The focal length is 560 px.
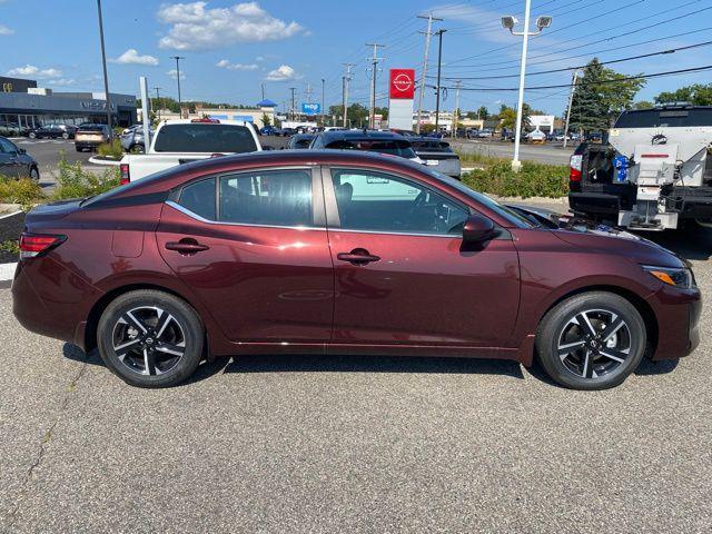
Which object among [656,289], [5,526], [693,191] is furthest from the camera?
[693,191]

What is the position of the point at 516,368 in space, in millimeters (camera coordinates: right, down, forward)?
(1238, 784, 4340)

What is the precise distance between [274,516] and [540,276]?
2.22m

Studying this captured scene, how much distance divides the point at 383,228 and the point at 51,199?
10.2 metres

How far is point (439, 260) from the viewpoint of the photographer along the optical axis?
3703mm

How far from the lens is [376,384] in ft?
13.2

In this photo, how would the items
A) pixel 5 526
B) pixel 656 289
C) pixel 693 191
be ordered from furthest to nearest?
pixel 693 191, pixel 656 289, pixel 5 526

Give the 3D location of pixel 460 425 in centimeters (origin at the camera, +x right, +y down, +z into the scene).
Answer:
(65, 98, 350)

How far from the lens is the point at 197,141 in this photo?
891 centimetres

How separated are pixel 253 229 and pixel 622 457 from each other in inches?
104

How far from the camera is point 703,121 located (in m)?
7.64

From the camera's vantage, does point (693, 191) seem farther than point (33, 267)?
Yes

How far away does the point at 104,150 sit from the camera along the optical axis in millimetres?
27344

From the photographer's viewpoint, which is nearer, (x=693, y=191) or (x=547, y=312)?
(x=547, y=312)

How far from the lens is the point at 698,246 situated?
9.05 metres

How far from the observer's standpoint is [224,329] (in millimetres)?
3855

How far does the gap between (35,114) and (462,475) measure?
91.2m

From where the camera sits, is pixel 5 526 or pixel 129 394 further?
pixel 129 394

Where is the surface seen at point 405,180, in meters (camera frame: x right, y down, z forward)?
(0.34, -0.59, 3.86)

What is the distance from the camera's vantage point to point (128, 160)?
23.9ft

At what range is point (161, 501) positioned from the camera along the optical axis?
2.79 meters

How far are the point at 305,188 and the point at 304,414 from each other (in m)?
1.50

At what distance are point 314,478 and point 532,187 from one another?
12.1 metres
